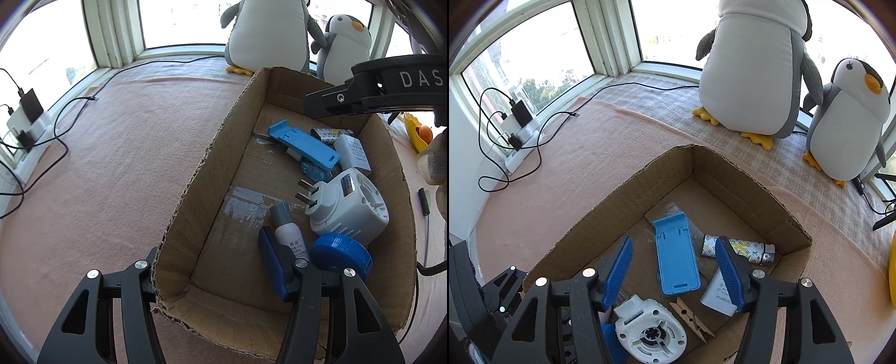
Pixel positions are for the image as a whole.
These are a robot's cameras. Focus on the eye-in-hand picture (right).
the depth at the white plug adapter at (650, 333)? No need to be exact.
0.11 m
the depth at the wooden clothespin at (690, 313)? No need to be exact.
0.14 m
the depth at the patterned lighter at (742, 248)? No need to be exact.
0.16 m
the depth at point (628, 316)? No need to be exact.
0.12 m
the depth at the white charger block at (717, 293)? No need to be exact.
0.13 m
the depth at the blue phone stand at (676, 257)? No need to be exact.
0.16 m
